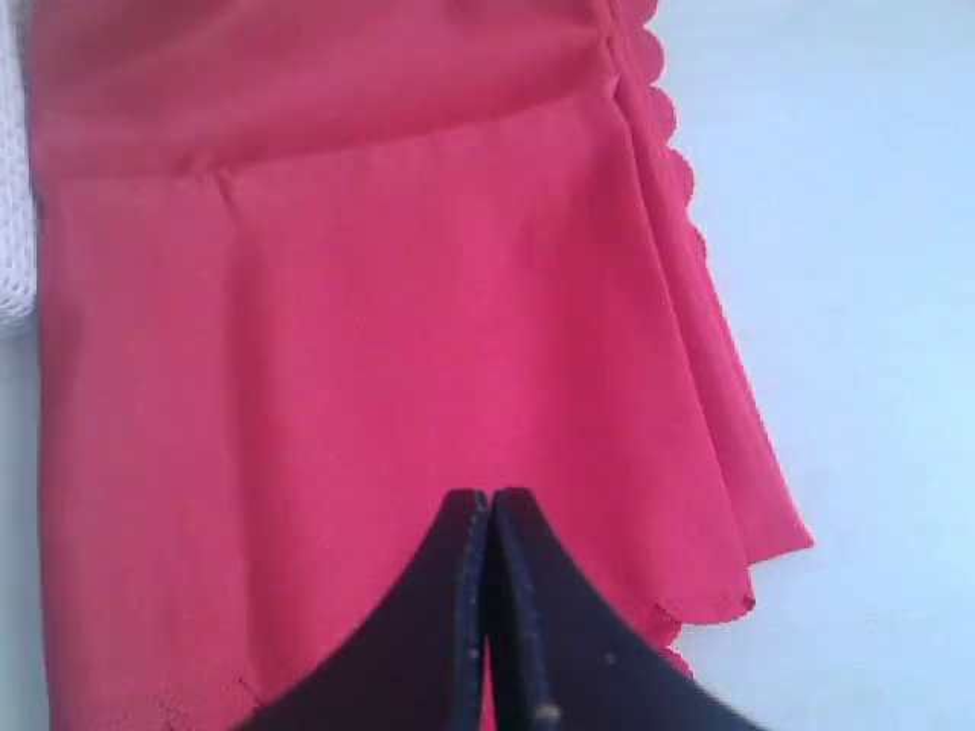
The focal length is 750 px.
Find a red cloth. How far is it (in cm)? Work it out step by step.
Pixel: (383, 305)
Endpoints: (41, 368), (734, 347)
Size in the image = √((734 − 41)² + (368 − 347)²) = 693 px
Real size ≈ 30.4 cm
Depth = focal length × real size ÷ size in the image = 750 × 30.4 ÷ 693 = 32.9 cm
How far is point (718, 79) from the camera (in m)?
0.38
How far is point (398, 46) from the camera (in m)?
0.36
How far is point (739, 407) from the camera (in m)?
0.32
